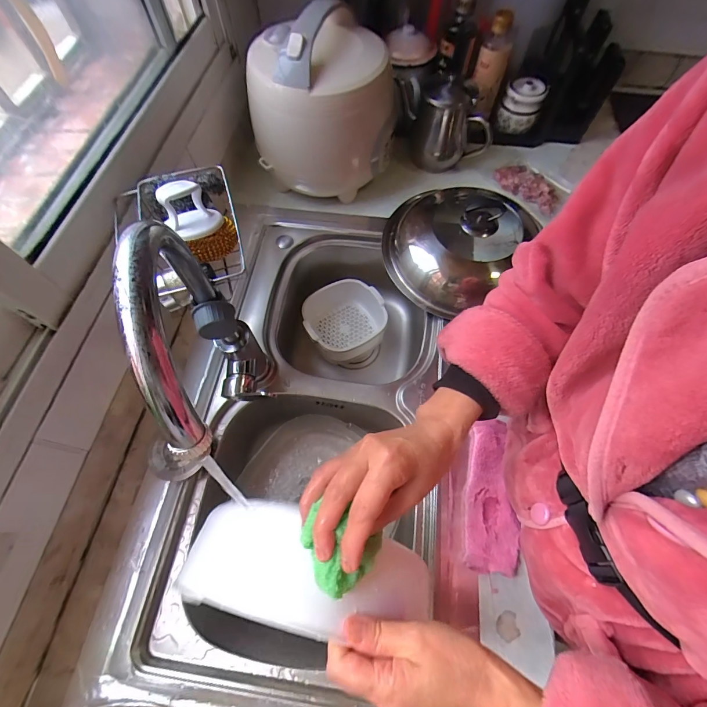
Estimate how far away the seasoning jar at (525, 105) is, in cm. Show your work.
Edges: (533, 76), (508, 134)
True span ≈ 13.2 cm
Span in the image = √((533 - 508)² + (134 - 76)²) = 63 px
Focal length ≈ 350 px
Distance = focal length · true span / span in the image = 350 · 13.2 / 63 = 73.3 cm
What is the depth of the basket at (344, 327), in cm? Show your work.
Edges: (302, 320), (388, 320)
True span ≈ 17.3 cm
Span in the image = 388 - 302 = 86 px
Distance = focal length · true span / span in the image = 350 · 17.3 / 86 = 70.4 cm
